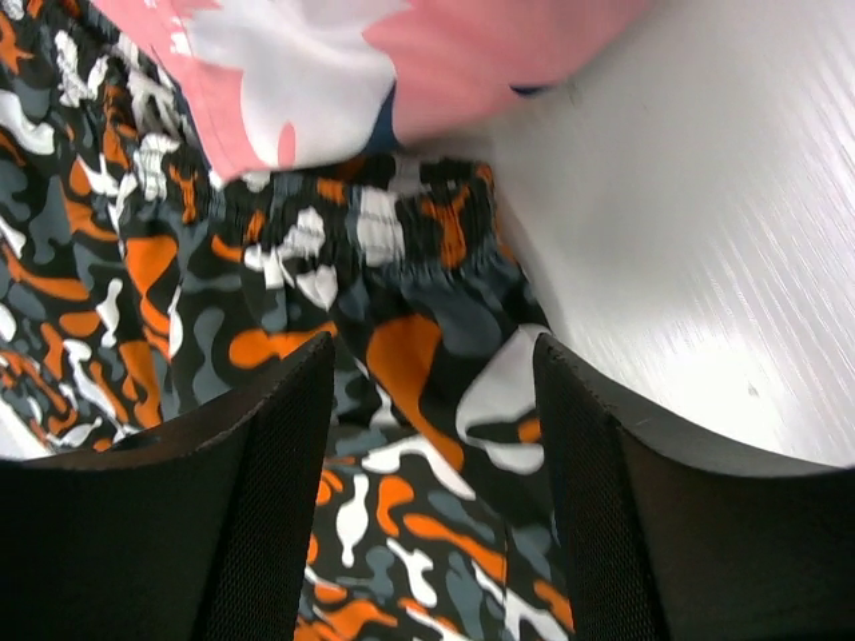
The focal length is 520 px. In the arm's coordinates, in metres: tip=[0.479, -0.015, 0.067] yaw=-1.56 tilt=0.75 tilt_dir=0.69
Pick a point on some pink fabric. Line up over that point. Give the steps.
Pink fabric: at (374, 66)
Going straight down, the gripper lands at: (454, 362)
Error right in the image ~ -0.023 m
Error up in the image ~ 0.087 m
Image right, in the arm's axes = (cos(yaw), sin(yaw)) = (cos(-1.56), sin(-1.56)) = (0.011, -1.000)
Image up, in the arm's axes = (-sin(yaw), cos(yaw)) = (1.000, 0.011)
Move = error right * image right + error up * image up = -0.023 * (0.011, -1.000) + 0.087 * (1.000, 0.011) = (0.087, 0.024) m
New position = tip + move = (0.479, -0.015) + (0.087, 0.024) = (0.566, 0.009) m
Distance to move = sqrt(0.087**2 + 0.024**2) = 0.090 m
Already lined up (within 0.02 m)? 0.090 >= 0.02, so no
